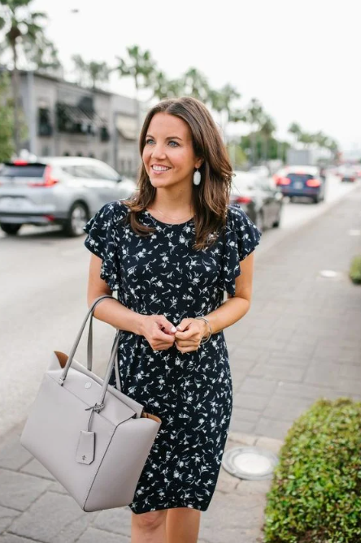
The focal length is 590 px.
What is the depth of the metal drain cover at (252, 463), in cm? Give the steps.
Edge pixels: (223, 456), (274, 469)
Physical span ≈ 30.8 cm
Span in the image = √((274 − 223)² + (469 − 456)²) = 53 px
Depth = focal length × physical span ÷ span in the image = 590 × 30.8 ÷ 53 = 342.9 cm
